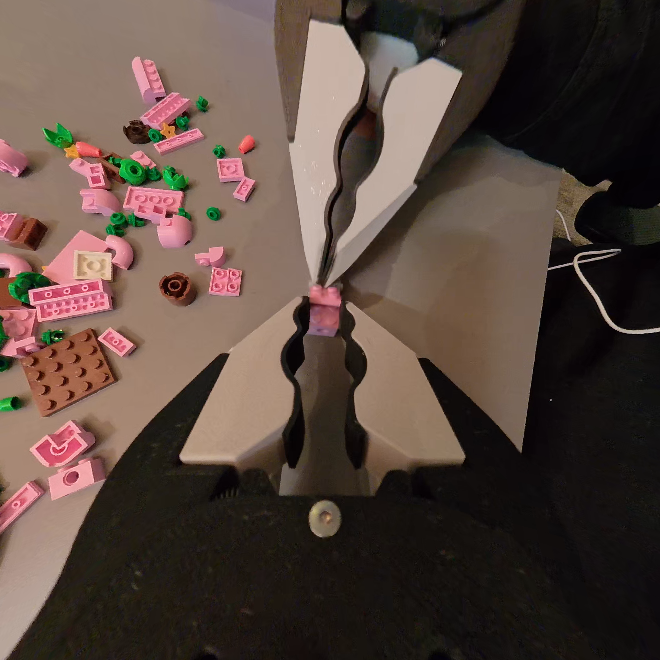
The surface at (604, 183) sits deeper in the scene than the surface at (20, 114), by 36cm.
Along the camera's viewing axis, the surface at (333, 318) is 15cm out.
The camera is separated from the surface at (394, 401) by 8cm.
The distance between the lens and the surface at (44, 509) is 12cm.
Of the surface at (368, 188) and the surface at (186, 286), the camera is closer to the surface at (368, 188).
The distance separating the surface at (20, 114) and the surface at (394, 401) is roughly 29cm.
